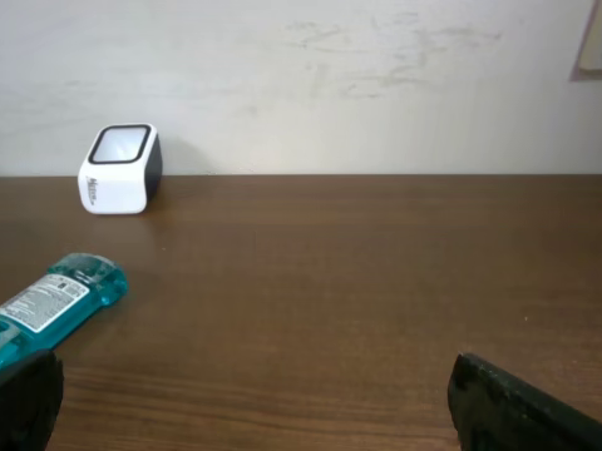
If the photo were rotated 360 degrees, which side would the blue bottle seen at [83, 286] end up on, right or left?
left
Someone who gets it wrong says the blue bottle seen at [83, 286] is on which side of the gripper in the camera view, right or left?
right
